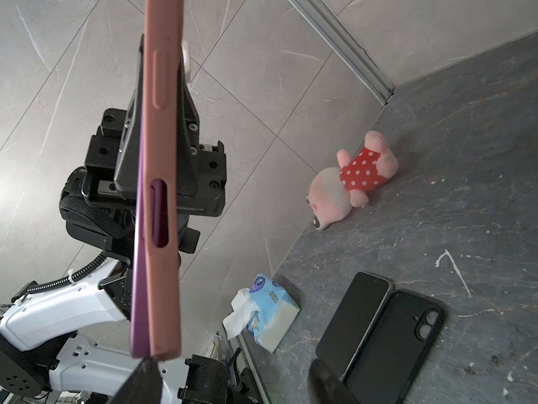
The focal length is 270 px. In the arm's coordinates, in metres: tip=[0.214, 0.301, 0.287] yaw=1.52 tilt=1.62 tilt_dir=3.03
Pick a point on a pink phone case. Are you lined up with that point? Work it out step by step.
Pink phone case: pixel (161, 143)
Spot straight below the gripper: (237, 369)
Gap right in the picture ≈ 0.039 m (measured in the arm's xy plane; from this camera angle, the point appears left of the landing spot)
Gap up in the picture ≈ 0.020 m
Picture right, in the arm's axes = (cos(yaw), sin(yaw)) = (cos(1.52), sin(1.52)) = (0.051, 0.999)
Picture up, in the arm's axes = (-sin(yaw), cos(yaw)) = (-0.999, 0.051)
Move = gap right × picture right + gap up × picture up = 0.039 × (0.051, 0.999) + 0.020 × (-0.999, 0.051) = (-0.018, 0.040) m
New position = tip + move = (0.214, 0.301) + (-0.018, 0.040) = (0.196, 0.341) m
Length of the move = √((-0.018)² + 0.040²) = 0.044 m
Lined up (within 0.02 m)? 0.044 ≥ 0.02, so no
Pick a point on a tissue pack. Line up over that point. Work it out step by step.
Tissue pack: pixel (269, 313)
Spot straight below the gripper: (237, 369)
Gap right in the picture ≈ -0.167 m (measured in the arm's xy plane; from this camera angle, the point appears right of the landing spot)
Gap up in the picture ≈ 0.345 m
Picture right, in the arm's axes = (cos(yaw), sin(yaw)) = (cos(1.52), sin(1.52)) = (0.051, 0.999)
Picture up, in the arm's axes = (-sin(yaw), cos(yaw)) = (-0.999, 0.051)
Move = gap right × picture right + gap up × picture up = -0.167 × (0.051, 0.999) + 0.345 × (-0.999, 0.051) = (-0.353, -0.149) m
New position = tip + move = (0.214, 0.301) + (-0.353, -0.149) = (-0.139, 0.152) m
Length of the move = √((-0.353)² + (-0.149)²) = 0.383 m
Lined up already (within 0.02 m)? 0.383 ≥ 0.02, so no
